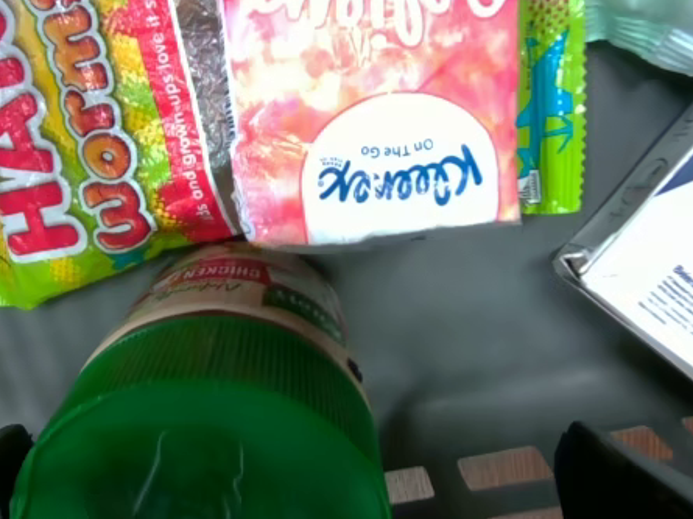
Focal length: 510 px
finger-to-white box at (681, 257) gap ... 4.6 inches.
finger-to-green-lidded jar at (203, 454) gap ... 1.0 inches.
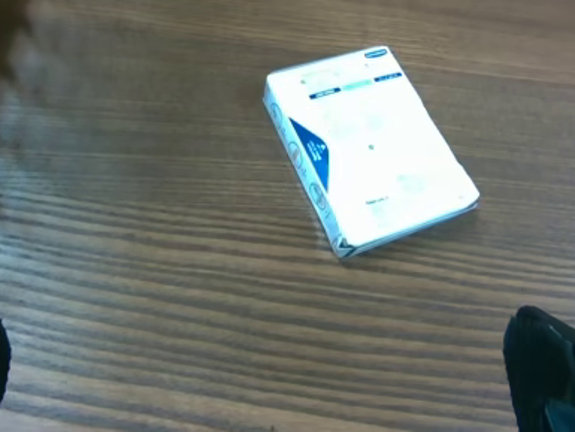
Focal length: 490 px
finger-to-white box at (386, 180) gap ... 6.7 inches.
